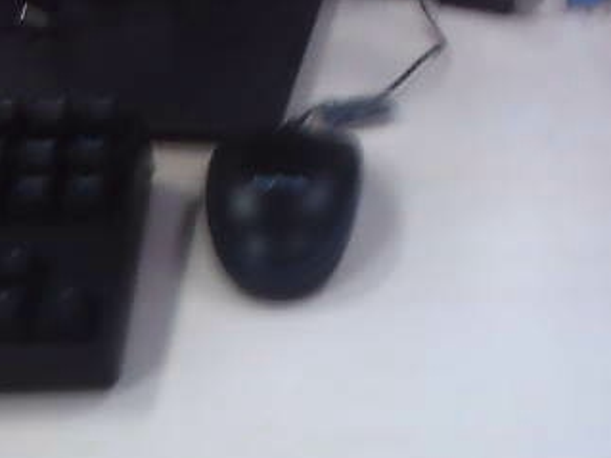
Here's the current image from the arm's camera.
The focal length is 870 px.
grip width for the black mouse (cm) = 5.6
